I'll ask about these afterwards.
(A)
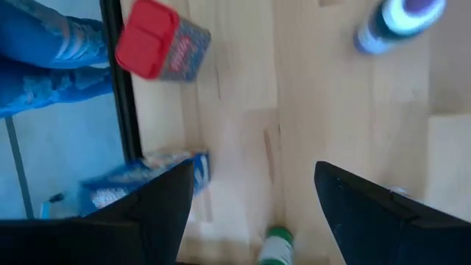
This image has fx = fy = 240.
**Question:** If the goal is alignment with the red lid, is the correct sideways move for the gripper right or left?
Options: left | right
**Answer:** left

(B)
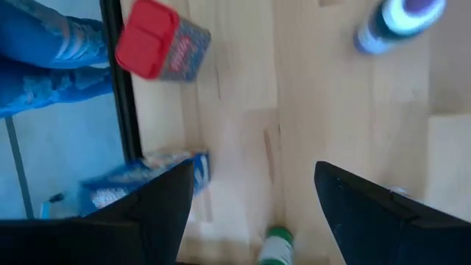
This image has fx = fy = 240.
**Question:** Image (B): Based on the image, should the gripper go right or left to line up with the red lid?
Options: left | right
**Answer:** left

